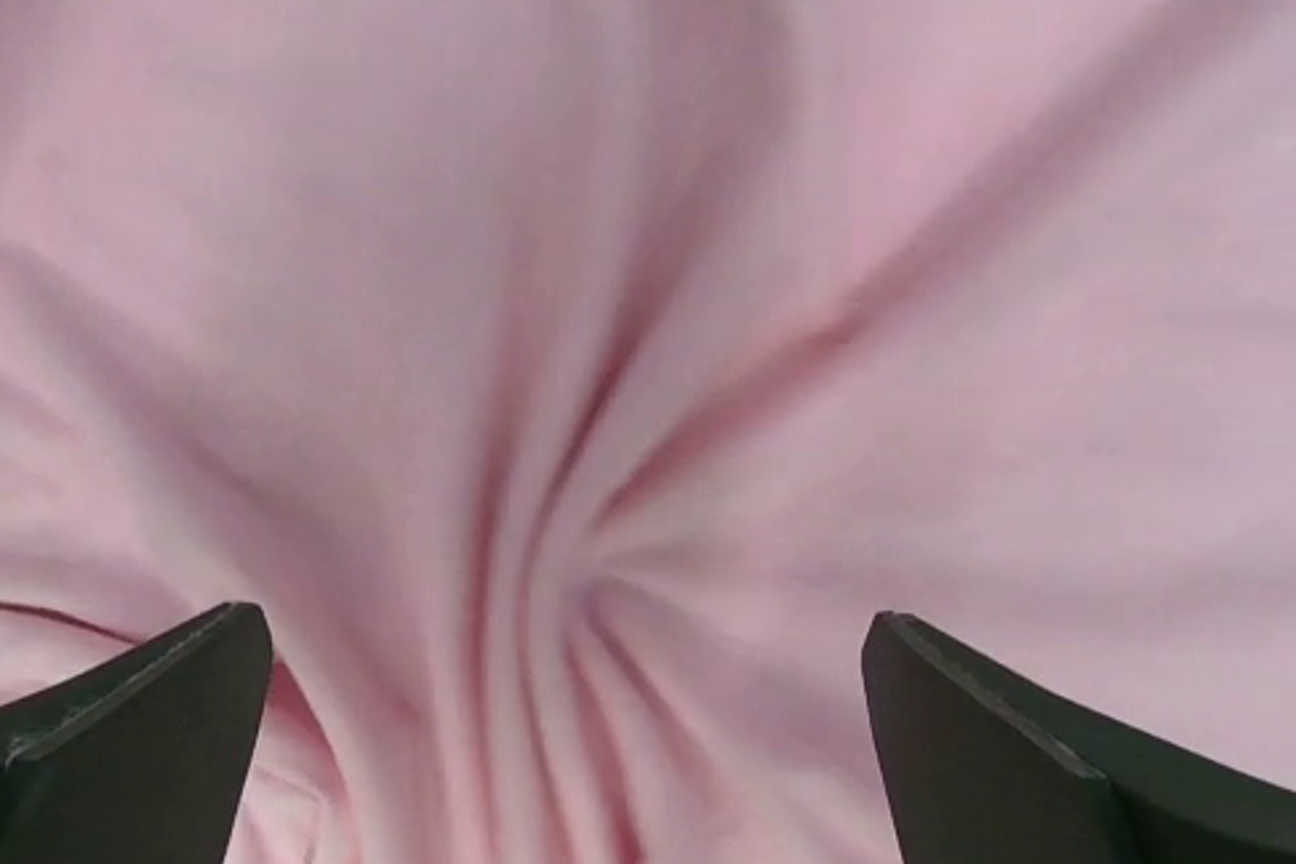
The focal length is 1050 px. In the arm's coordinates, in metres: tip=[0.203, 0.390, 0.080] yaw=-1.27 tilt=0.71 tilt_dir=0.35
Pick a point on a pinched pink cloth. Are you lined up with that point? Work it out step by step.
Pinched pink cloth: pixel (582, 289)
Going straight down, the gripper lands at: (575, 549)
Offset right in the picture ~ 0.001 m
Offset up in the picture ~ 0.052 m
Picture right, in the arm's axes = (cos(yaw), sin(yaw)) = (cos(-1.27), sin(-1.27)) = (0.296, -0.955)
Picture up, in the arm's axes = (-sin(yaw), cos(yaw)) = (0.955, 0.296)
Move = offset right * picture right + offset up * picture up = 0.001 * (0.296, -0.955) + 0.052 * (0.955, 0.296) = (0.050, 0.014) m
New position = tip + move = (0.203, 0.390) + (0.050, 0.014) = (0.253, 0.404) m
Length of the move = sqrt(0.050**2 + 0.014**2) = 0.052 m
Lined up (within 0.02 m)? 0.052 >= 0.02, so no
